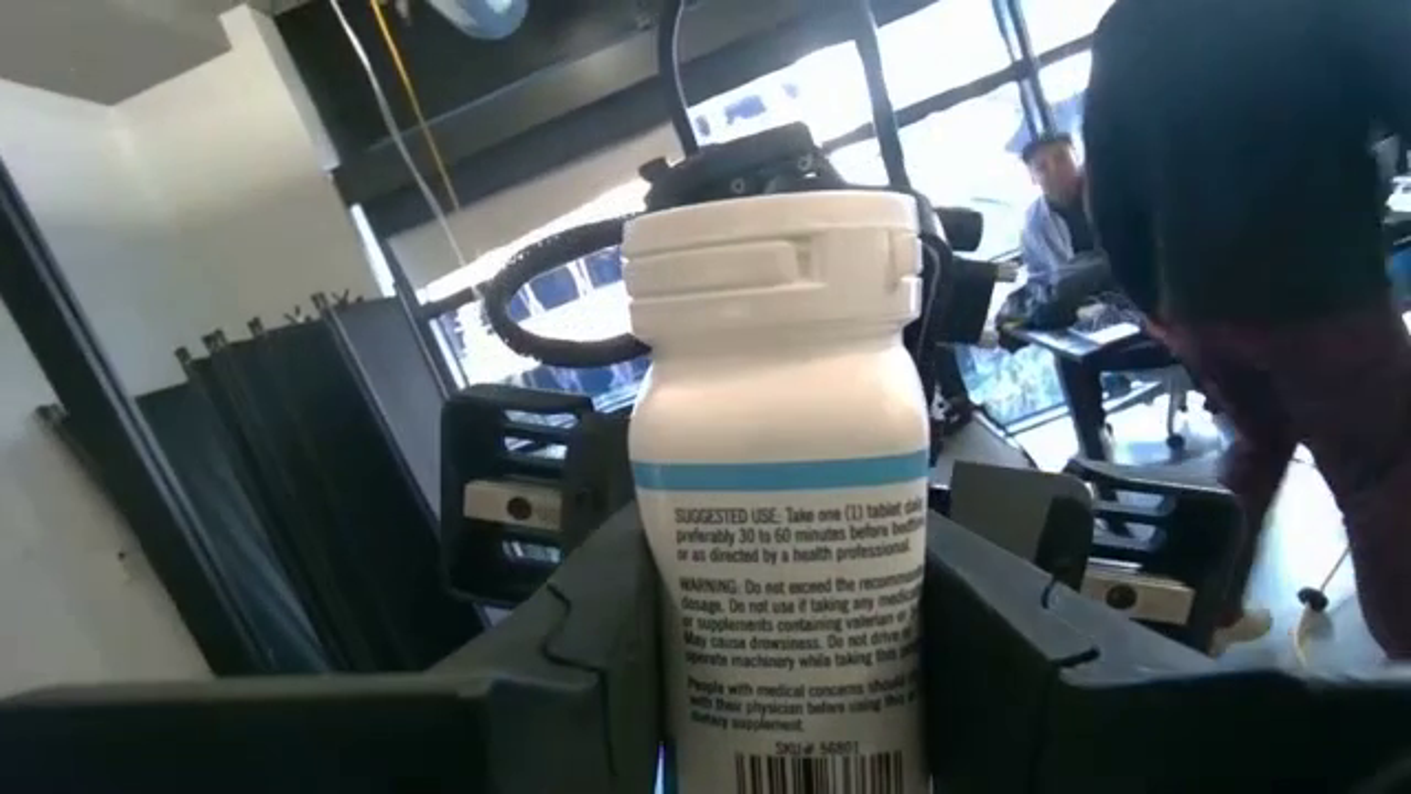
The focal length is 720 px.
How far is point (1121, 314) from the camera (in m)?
2.398
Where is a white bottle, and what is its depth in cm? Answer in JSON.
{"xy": [781, 428], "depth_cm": 7.8}
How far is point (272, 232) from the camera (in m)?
3.434
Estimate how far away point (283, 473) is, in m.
2.737
